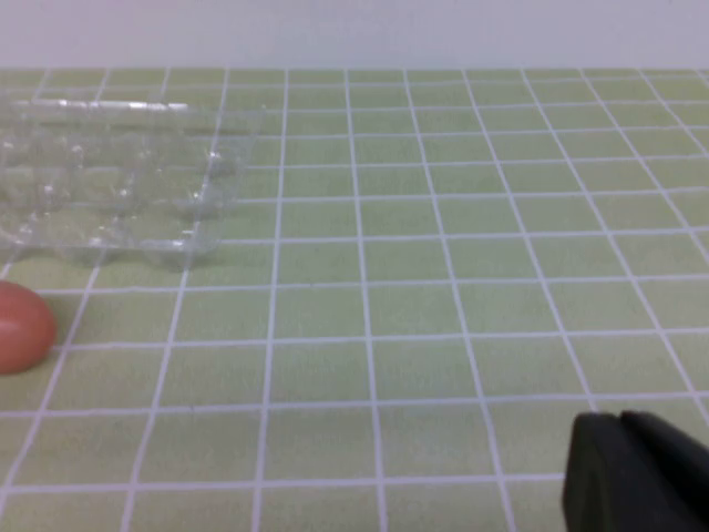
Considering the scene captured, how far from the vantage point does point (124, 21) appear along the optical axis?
1.765ft

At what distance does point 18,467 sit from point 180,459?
0.211 ft

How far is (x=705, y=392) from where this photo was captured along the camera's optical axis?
31.0 centimetres

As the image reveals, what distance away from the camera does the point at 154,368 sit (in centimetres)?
31.4

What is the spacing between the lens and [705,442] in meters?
0.290

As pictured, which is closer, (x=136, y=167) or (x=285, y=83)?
(x=136, y=167)

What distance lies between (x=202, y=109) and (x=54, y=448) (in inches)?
11.48

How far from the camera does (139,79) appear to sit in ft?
1.717

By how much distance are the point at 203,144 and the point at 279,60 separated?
0.440 ft

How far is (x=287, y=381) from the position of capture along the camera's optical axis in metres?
0.310

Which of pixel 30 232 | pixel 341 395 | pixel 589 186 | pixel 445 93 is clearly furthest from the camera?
pixel 445 93

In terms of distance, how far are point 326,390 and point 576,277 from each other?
15.6 cm

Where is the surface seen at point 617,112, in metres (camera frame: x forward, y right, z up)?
(0.507, 0.198, 0.126)

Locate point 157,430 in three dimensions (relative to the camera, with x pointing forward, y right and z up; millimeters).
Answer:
(288, -83, -64)

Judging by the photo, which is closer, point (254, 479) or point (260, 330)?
point (254, 479)

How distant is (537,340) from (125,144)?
29.9cm

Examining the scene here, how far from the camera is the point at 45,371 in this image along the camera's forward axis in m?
0.311

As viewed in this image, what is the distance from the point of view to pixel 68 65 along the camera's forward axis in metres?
0.544

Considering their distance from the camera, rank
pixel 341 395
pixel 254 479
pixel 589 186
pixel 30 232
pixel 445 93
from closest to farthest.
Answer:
pixel 254 479 → pixel 341 395 → pixel 30 232 → pixel 589 186 → pixel 445 93

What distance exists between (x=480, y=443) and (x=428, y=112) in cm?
29.1

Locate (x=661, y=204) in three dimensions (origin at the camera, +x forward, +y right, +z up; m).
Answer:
(0.420, 0.192, 0.047)

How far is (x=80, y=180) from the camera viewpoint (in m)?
0.423

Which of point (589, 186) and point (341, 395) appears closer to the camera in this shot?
point (341, 395)
